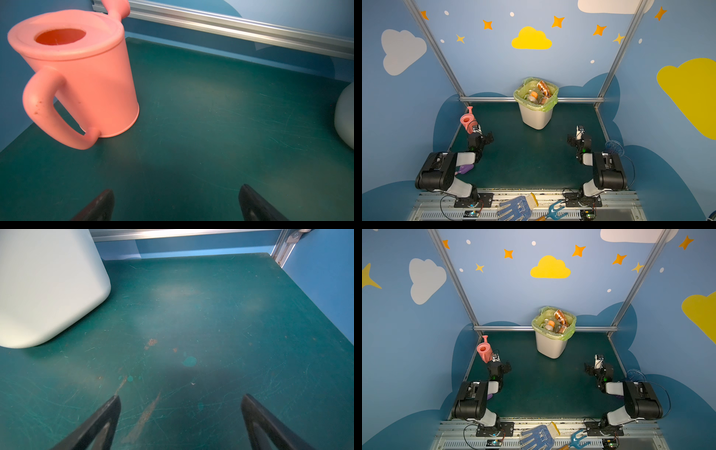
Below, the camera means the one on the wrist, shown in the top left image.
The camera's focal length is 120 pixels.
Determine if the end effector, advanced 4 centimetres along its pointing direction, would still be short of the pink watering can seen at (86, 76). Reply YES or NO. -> YES.
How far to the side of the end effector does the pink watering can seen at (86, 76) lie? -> 7.6 centimetres left.
